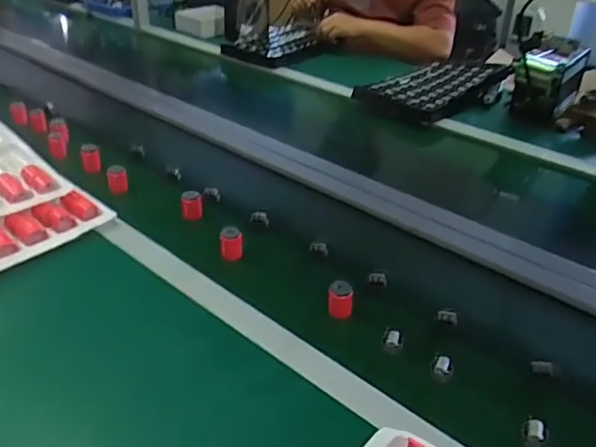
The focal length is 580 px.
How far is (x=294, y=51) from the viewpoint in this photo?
164.8 cm

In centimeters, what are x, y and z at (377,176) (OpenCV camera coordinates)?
(27.7, -16.6, 200.3)

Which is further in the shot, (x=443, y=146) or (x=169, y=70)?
(x=169, y=70)

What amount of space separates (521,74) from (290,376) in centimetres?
86.0

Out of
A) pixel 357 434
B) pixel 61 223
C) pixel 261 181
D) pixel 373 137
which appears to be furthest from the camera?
pixel 373 137

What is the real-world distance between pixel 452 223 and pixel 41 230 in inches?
29.25

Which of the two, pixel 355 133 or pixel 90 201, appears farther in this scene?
pixel 355 133

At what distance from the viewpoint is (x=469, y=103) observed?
131.6 cm

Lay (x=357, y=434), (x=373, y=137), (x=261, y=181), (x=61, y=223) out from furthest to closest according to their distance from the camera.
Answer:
(x=373, y=137) > (x=261, y=181) > (x=61, y=223) > (x=357, y=434)

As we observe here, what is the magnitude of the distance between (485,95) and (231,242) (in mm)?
871

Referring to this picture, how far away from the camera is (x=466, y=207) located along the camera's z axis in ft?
4.500

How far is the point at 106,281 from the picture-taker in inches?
31.26

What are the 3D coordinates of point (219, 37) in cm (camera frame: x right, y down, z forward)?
(-23.8, -56.4, 174.3)

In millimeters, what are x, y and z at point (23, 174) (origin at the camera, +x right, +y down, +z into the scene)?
(-436, -78, 916)

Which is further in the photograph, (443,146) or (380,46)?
(380,46)

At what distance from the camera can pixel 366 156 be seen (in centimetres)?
200.3

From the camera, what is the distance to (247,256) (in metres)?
0.920

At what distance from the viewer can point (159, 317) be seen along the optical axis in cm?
77.0

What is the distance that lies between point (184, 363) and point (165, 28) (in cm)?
138.3

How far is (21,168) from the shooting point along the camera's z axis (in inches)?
36.74

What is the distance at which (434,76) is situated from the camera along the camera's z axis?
4.756 ft

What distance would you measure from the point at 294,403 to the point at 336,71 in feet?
4.055

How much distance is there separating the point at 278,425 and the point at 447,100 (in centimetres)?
89.8
